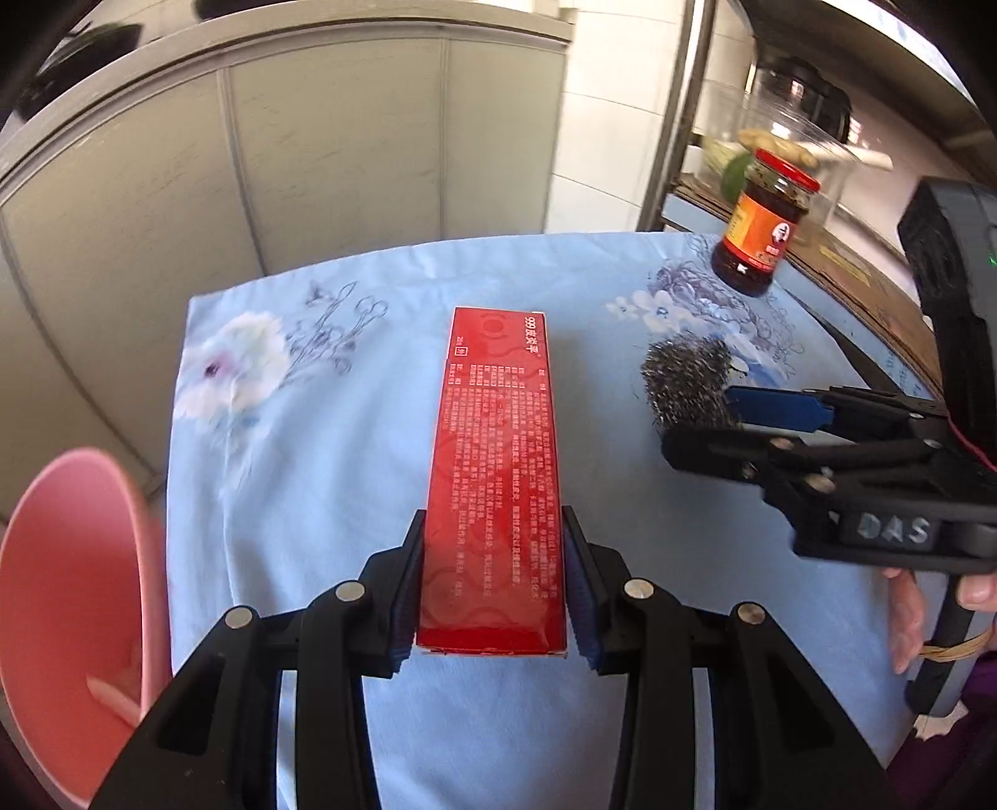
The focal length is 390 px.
* **width (the long red box):** 39 mm.
* **closer to viewer the long red box vs the blue floral cloth:** The long red box.
